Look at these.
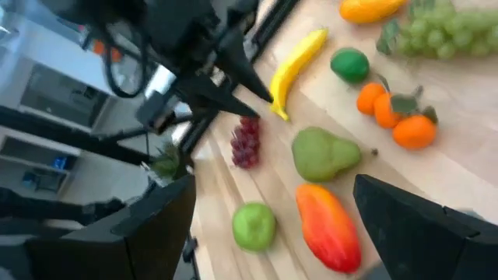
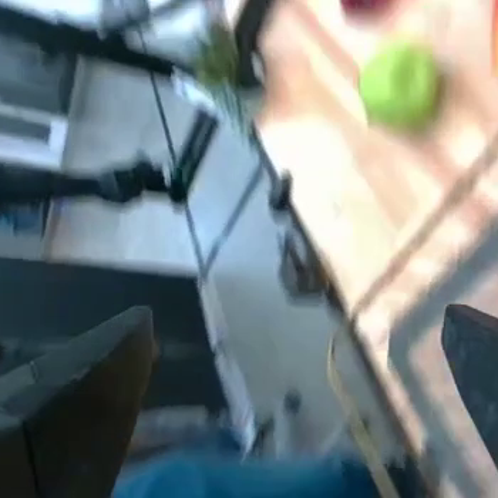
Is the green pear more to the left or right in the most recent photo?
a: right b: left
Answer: a
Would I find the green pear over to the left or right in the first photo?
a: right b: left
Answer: a
